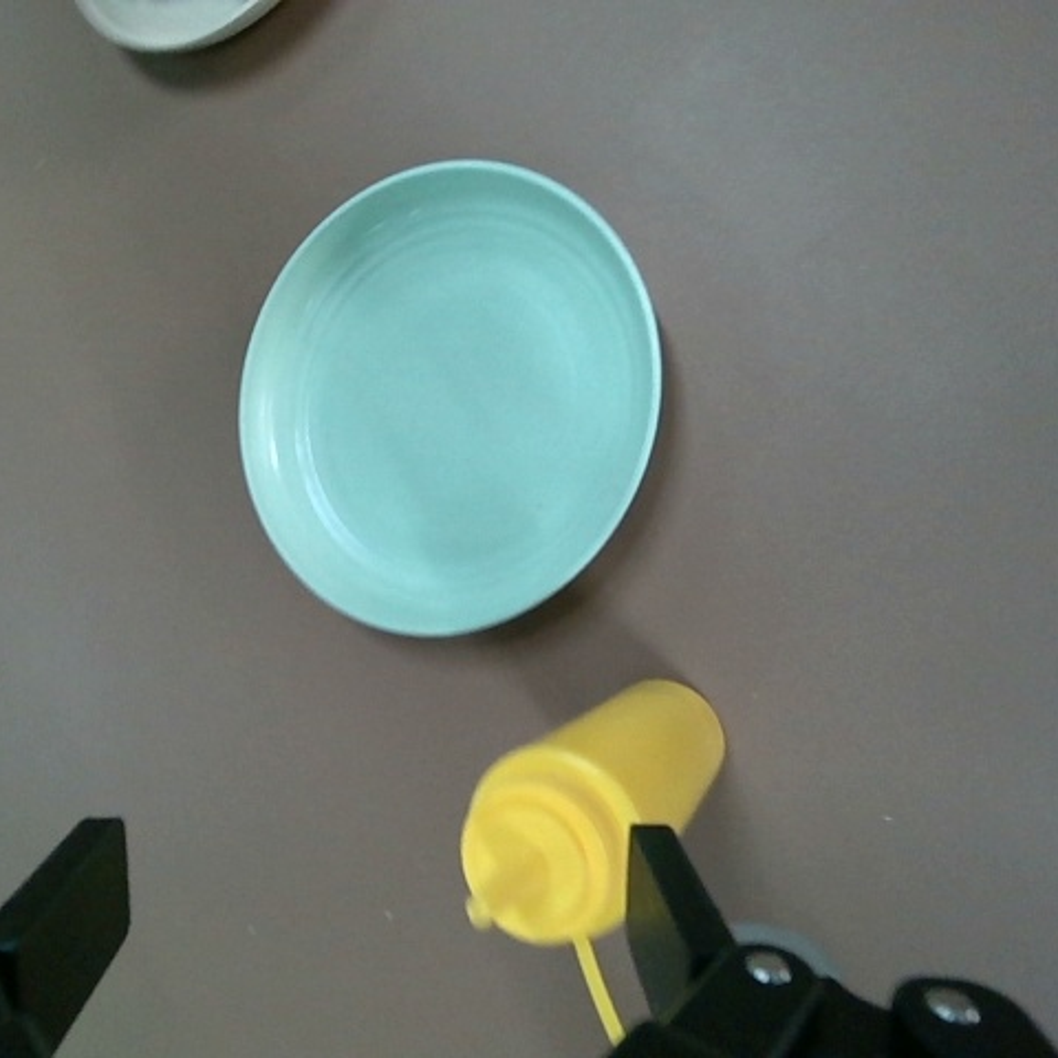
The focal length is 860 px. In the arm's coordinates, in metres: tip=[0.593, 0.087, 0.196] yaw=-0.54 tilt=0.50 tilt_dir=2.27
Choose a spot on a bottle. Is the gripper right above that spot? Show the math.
Bottle: pixel (596, 827)
Going straight down, the gripper lands at: (499, 777)
Offset right in the image ≈ 0.025 m
Offset up in the image ≈ -0.009 m
Image right, in the arm's axes = (cos(yaw), sin(yaw)) = (cos(-0.54), sin(-0.54)) = (0.858, -0.514)
Image up, in the arm's axes = (-sin(yaw), cos(yaw)) = (0.514, 0.858)
Move = offset right × image right + offset up × image up = 0.025 × (0.858, -0.514) + (-0.009) × (0.514, 0.858) = (0.017, -0.021) m
New position = tip + move = (0.593, 0.087) + (0.017, -0.021) = (0.610, 0.066) m
Length of the move = √(0.017² + (-0.021)²) = 0.027 m
Lined up (within 0.02 m)? 0.027 ≥ 0.02, so no
